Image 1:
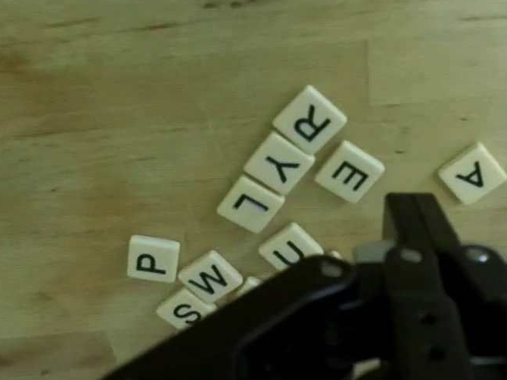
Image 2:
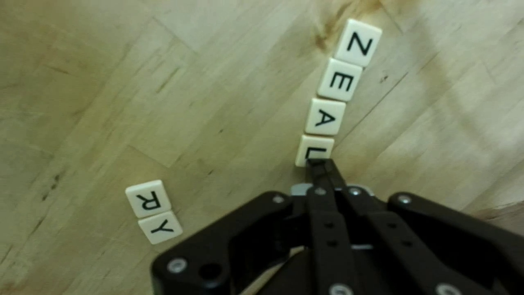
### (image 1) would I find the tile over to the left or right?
Right.

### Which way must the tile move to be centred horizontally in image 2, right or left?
Right.

